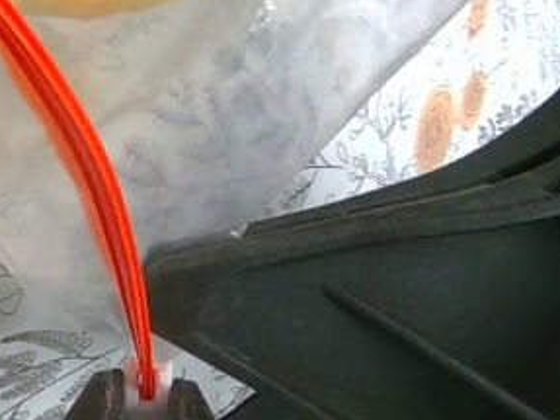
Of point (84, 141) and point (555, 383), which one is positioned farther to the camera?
point (555, 383)

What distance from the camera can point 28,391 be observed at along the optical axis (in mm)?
172

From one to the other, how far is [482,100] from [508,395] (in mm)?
259

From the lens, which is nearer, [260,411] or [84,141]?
[84,141]

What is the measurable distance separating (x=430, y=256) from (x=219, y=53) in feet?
0.302

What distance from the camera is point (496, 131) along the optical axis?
1.366 feet

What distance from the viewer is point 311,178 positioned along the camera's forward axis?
0.266 metres

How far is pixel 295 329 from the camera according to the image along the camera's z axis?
14.4 cm

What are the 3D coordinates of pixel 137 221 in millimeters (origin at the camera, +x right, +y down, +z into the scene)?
(-36, 3, 195)

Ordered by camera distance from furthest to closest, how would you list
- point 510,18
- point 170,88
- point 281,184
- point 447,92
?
point 510,18, point 447,92, point 281,184, point 170,88

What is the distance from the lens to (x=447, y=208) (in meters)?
0.147

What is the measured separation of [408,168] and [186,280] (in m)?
0.209

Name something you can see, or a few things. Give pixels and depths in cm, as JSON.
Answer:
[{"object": "red-orange zip strip", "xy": [55, 122], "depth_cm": 11.7}]

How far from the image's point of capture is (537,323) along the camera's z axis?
0.155m

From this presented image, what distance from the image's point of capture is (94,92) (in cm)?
17.6

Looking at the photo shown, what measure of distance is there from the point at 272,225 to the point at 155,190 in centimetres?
5.8

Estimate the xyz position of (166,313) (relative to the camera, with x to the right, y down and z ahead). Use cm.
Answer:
(-2.1, 1.9, 13.9)

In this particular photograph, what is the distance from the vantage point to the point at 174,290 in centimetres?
13.8
